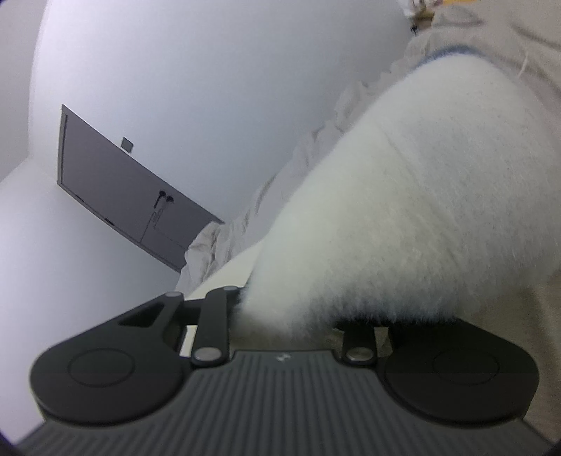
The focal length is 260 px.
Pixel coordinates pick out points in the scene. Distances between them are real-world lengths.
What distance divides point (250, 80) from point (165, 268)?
1.714 m

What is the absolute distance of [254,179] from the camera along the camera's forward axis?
4.609 ft

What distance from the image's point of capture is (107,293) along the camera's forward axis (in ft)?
5.121

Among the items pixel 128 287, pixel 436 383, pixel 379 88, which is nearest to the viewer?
pixel 436 383

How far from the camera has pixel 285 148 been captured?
126.0 cm

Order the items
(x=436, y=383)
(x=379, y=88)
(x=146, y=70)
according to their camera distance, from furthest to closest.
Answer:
1. (x=146, y=70)
2. (x=379, y=88)
3. (x=436, y=383)

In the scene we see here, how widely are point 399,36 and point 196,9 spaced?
0.878 metres

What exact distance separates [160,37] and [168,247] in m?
1.538

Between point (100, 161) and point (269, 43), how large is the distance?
1.353 m

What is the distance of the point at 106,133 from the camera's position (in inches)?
49.98

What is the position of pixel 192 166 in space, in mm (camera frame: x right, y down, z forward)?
(-522, -275, 1394)

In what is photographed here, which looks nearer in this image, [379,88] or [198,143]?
[379,88]

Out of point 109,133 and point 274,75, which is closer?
point 274,75

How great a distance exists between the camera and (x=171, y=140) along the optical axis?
128.7 cm

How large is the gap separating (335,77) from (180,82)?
0.726 metres

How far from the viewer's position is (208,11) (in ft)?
2.693

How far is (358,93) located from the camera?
2.014 ft

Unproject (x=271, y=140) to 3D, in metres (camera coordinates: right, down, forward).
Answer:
(-0.062, -0.366, 1.239)

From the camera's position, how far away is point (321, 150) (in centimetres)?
62.4

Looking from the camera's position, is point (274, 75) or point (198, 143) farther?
point (198, 143)

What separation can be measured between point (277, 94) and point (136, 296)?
5.764ft

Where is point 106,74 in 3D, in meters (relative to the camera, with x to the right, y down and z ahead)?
(-0.968, -0.767, 1.009)

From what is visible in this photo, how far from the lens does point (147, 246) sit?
1.948m
